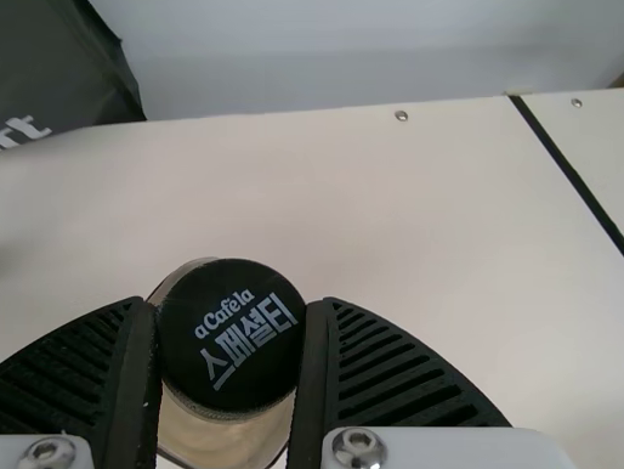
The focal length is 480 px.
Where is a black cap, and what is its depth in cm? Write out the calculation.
Pixel: (231, 318)
Endpoints: (230, 259), (230, 413)
Apparent size = 413 − 259 = 154 px
Physical size ≈ 3.9 cm
Depth = focal length × physical size / apparent size = 480 × 3.9 / 154 = 12.2 cm
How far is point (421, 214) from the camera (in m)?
0.43
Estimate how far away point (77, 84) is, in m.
0.35
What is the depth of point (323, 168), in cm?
43.7
